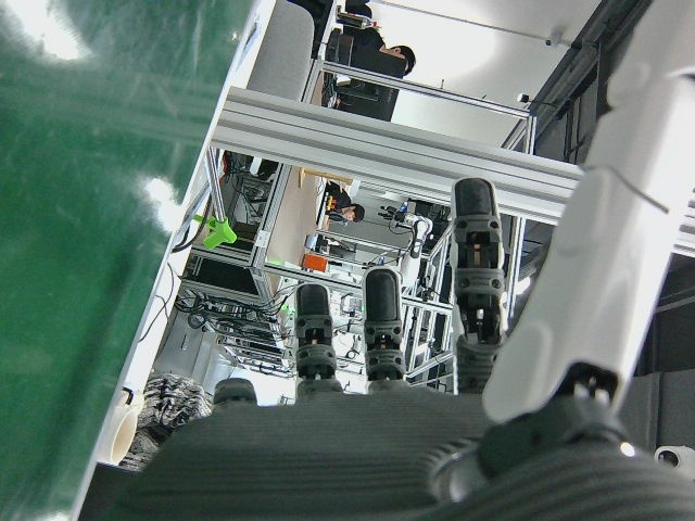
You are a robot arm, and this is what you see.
<question>Of the point at (190, 99) and the point at (481, 441), which one is farther from the camera?</question>
<answer>the point at (190, 99)</answer>
<question>What's the distance to the point at (340, 417) from the camera position in centimeters?</question>
<answer>roughly 10.2 cm</answer>
<question>What distance separates the point at (264, 492) from the camera in centimeters?</question>
<answer>roughly 8.3 cm</answer>
<question>Which of the point at (384, 301) and the point at (474, 479) is at the greater distance from the camera?</question>
<answer>the point at (384, 301)</answer>
<question>Find the real distance, not the image one, between the point at (481, 441) and the point at (62, 295). (in centimeters)</question>
<answer>roughly 15.4 cm</answer>
<question>i need the depth for the point at (62, 295)
(in centimeters)</question>
<answer>roughly 17.4 cm</answer>
<question>Let me check the distance from the point at (340, 417) to the point at (190, 99). (in centimeters)</question>
<answer>roughly 20.3 cm</answer>
<question>Roughly how far is the point at (384, 301) from the point at (264, 492) in the actual scene in centimeters?</question>
<answer>roughly 15.3 cm</answer>
